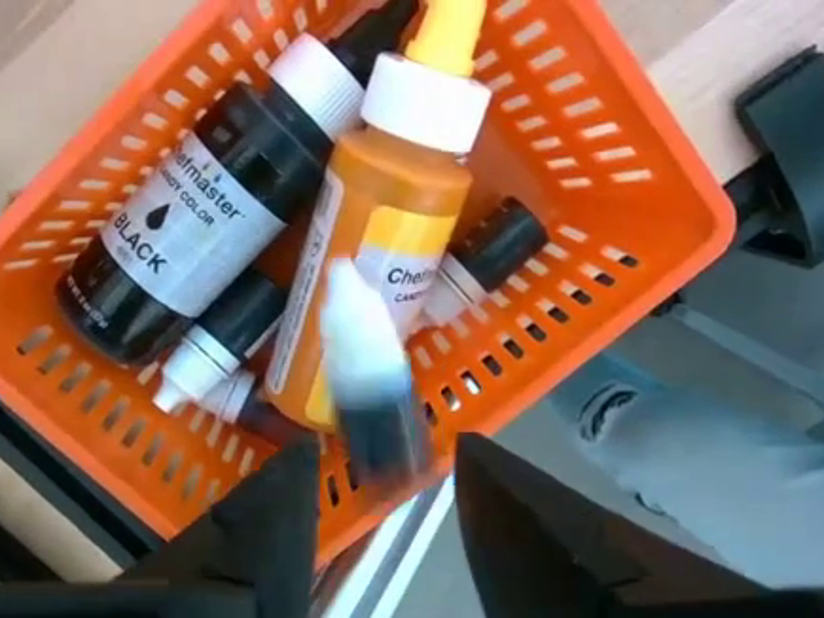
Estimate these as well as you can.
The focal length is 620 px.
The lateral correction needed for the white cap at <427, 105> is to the right.
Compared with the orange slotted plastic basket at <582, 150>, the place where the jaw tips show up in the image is lower.
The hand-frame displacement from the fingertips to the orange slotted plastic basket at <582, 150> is 6.0 cm right, 4.9 cm up and 7.9 cm forward.
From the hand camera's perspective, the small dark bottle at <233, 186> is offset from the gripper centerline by 4.0 cm up.
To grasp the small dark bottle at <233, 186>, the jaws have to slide left.
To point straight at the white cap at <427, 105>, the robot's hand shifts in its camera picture up.
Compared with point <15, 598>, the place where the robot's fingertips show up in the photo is higher.
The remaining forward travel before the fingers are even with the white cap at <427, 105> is 5.4 cm.
